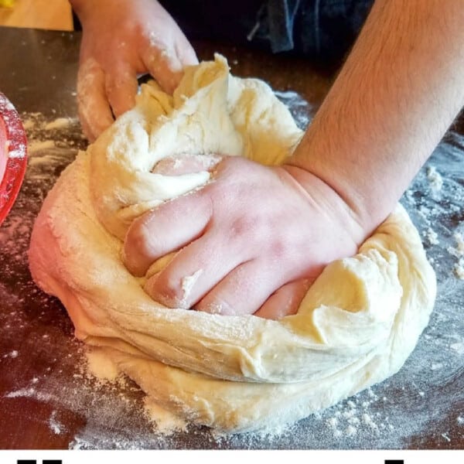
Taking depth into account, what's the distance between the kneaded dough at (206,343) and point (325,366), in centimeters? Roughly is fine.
8 centimetres
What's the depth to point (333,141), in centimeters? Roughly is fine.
68 centimetres
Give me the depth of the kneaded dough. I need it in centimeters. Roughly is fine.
61 centimetres
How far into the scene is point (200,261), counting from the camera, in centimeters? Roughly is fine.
63 centimetres
